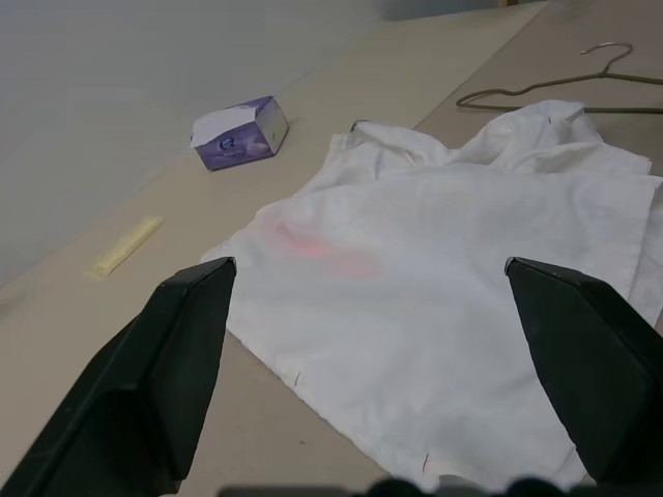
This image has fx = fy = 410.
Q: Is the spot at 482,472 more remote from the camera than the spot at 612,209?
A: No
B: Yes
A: A: No
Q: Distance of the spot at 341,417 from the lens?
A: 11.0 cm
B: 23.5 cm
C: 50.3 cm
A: B: 23.5 cm
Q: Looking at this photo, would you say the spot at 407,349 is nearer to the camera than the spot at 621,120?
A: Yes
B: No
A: A: Yes
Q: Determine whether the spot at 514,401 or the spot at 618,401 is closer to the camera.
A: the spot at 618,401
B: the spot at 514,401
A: A: the spot at 618,401
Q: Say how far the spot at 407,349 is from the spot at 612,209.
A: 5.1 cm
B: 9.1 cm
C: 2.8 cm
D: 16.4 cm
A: D: 16.4 cm
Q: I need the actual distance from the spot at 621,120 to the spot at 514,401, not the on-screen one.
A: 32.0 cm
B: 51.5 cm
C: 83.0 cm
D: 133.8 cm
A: A: 32.0 cm
